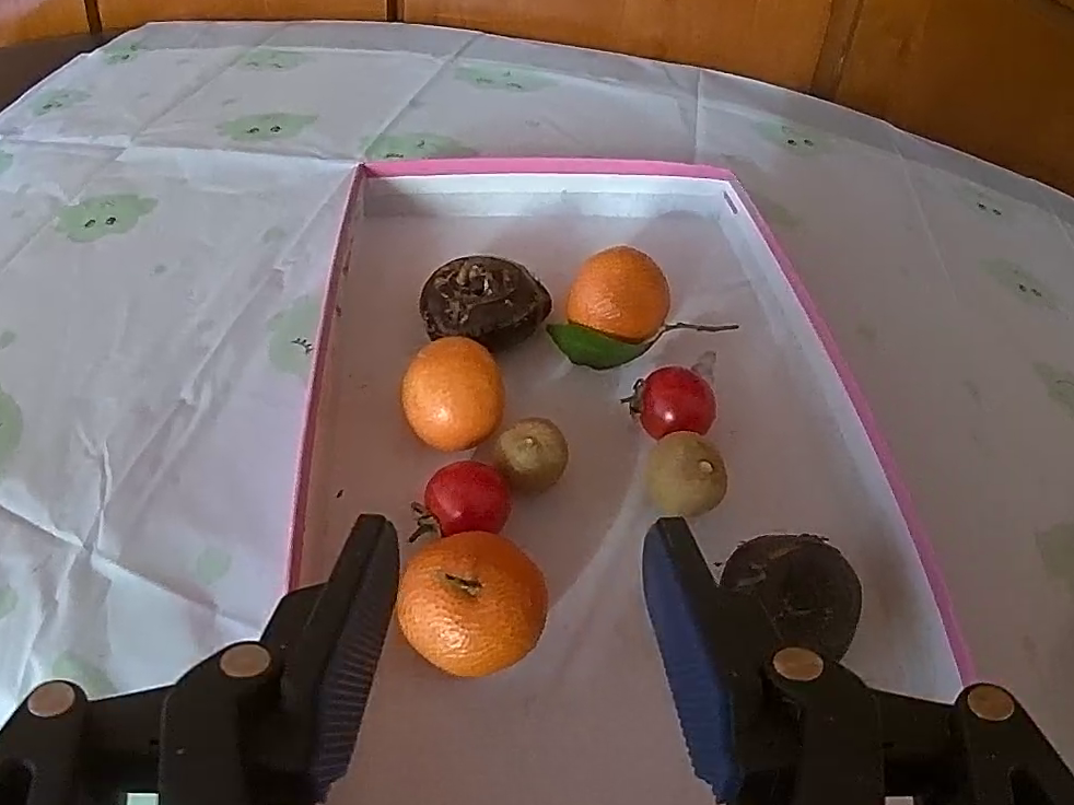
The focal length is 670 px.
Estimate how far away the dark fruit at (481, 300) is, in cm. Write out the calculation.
Actual size: about 4.9 cm
Edges: (422, 289), (548, 313)
Size in the image = sqrt((548 - 422)^2 + (313 - 289)^2) = 128 px
Depth = focal length * actual size / size in the image = 670 * 4.9 / 128 = 25.6 cm
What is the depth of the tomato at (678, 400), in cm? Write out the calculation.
Actual size: about 3.0 cm
Edges: (630, 407), (714, 396)
Size in the image = sqrt((714 - 630)^2 + (407 - 396)^2) = 85 px
Depth = focal length * actual size / size in the image = 670 * 3.0 / 85 = 23.6 cm
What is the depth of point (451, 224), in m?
0.32
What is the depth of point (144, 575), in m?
0.19
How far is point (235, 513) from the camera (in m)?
0.21
